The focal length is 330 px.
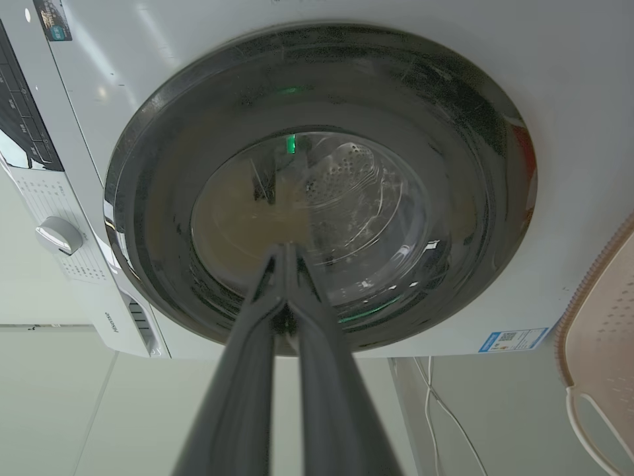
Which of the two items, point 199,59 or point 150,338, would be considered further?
point 150,338

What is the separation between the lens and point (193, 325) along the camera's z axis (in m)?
0.477

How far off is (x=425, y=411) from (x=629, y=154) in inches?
43.74

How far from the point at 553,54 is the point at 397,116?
180 millimetres

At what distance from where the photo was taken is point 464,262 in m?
0.447

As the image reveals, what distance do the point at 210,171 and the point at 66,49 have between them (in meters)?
0.180

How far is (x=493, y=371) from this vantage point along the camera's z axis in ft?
2.834

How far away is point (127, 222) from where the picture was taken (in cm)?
34.2

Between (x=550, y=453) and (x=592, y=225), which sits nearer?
(x=592, y=225)

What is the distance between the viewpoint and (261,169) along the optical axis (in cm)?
38.5

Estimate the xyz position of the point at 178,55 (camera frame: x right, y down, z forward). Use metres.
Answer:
(-0.130, -0.172, 0.287)

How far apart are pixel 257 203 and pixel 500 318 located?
1.555ft

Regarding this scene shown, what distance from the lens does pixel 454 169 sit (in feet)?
1.169

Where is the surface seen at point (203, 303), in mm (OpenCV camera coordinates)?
(-168, 96, 463)

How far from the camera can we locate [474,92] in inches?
11.64

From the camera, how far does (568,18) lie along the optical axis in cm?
31.8

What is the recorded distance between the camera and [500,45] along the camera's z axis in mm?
323

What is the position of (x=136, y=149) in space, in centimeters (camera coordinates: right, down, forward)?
(-17.1, -8.4, 28.7)

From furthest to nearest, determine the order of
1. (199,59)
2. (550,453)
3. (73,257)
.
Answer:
(550,453) → (73,257) → (199,59)

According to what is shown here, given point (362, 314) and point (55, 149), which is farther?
point (362, 314)

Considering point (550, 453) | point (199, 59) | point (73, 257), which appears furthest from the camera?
point (550, 453)

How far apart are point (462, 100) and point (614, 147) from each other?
26.1 cm

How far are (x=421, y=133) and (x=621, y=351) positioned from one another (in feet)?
1.430
